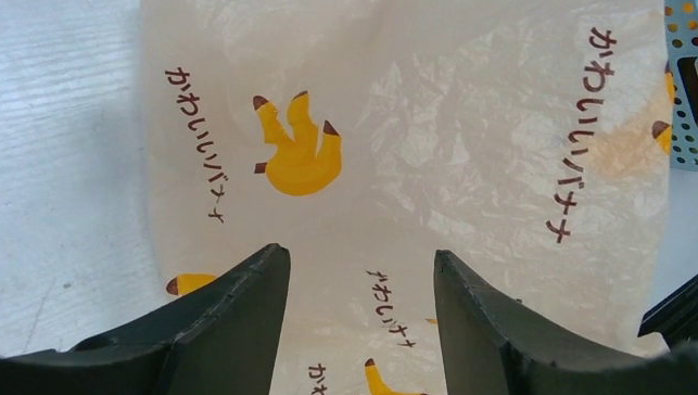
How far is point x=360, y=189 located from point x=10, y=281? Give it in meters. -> 0.188m
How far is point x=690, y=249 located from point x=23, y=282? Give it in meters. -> 0.640m
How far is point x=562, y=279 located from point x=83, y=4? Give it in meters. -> 0.263m
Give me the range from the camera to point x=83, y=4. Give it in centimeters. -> 24.1cm
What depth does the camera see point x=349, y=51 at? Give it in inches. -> 7.9in
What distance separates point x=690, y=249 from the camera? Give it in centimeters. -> 53.1cm
